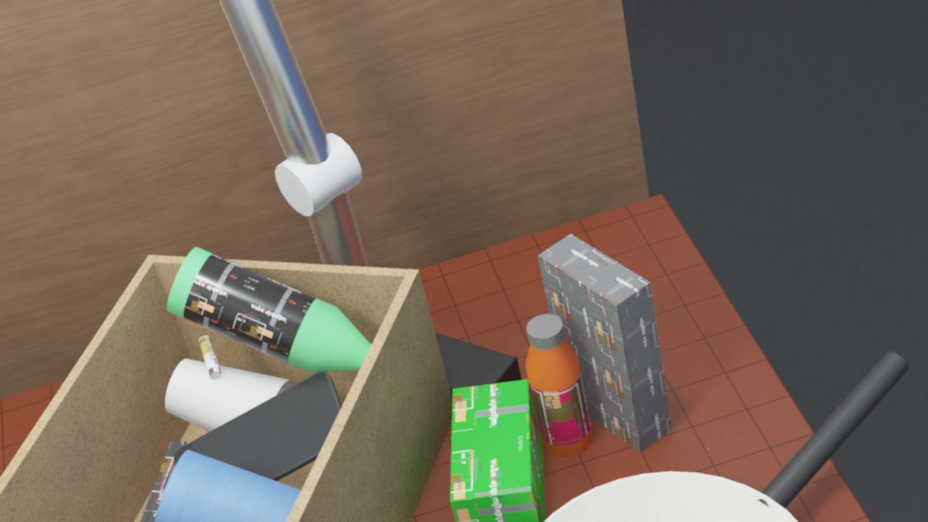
Work out how far the bottle at column 557, row 388 is from the phone at column 275, row 431. Use metres. Roughly 0.24 m.
What's the length of the vector from the battery at column 209, row 357 to the spot at pixel column 523, row 395? Use metres. Roughly 0.27 m.
camera to the phone at column 275, row 431 distance pls
Use metres. Roughly 1.34 m.
Does the battery at column 209, row 357 sit beyond the 3.2 m mark from the camera? No.
Measure the spot at pixel column 137, row 238 to the spot at pixel column 492, row 494, straight line. Use metres. Roughly 0.55 m.
